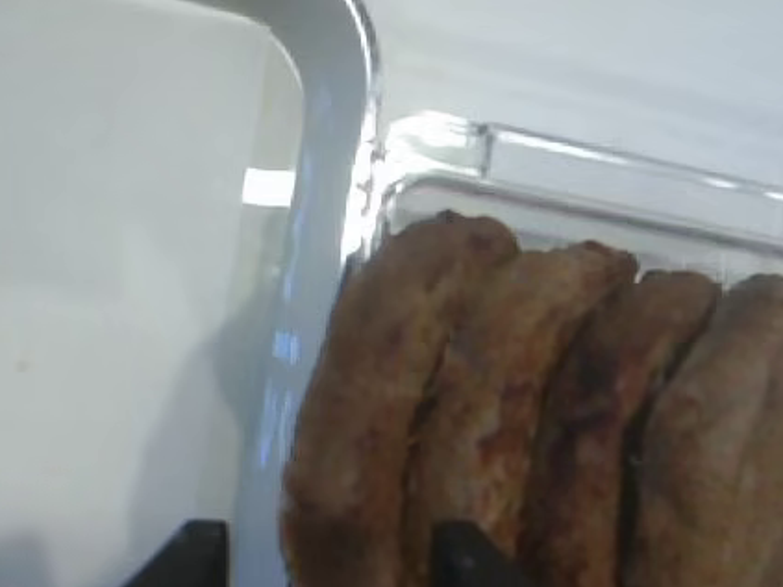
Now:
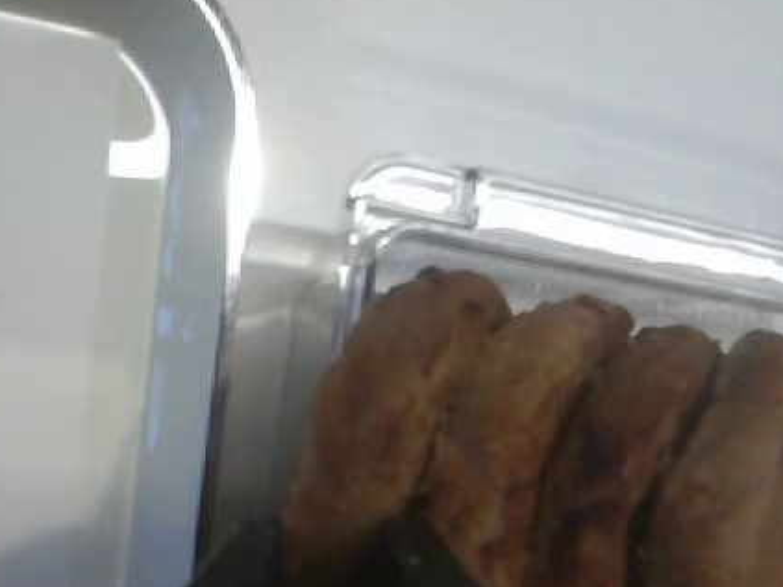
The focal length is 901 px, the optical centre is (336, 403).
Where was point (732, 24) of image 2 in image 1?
[754, 14]
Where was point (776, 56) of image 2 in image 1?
out of view
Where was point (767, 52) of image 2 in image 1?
out of view
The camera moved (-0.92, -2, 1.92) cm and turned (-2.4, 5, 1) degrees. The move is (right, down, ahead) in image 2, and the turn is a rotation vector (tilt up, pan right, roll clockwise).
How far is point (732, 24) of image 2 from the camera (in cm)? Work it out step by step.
In image 1: (754, 14)
Lens distortion: small
Corrected for the turn = (754, 14) rotated by (2.4, -5, -1) degrees = (662, -23)
Disparity in x = 662 - 732 = -70 px
Pixels from centre = 662 - 336 = 326 px
Depth = (focal length * move right - pixels from centre * move ahead) / disparity = (901 * (-0.92) - 326 * 1.92) / (-70) = (-828.92 - 625.92) / (-70) = -1454.84 / (-70) = 20.8 cm
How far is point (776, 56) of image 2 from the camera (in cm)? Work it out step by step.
In image 1: out of view, so can't triangulate
Depth ~ 21.1 cm
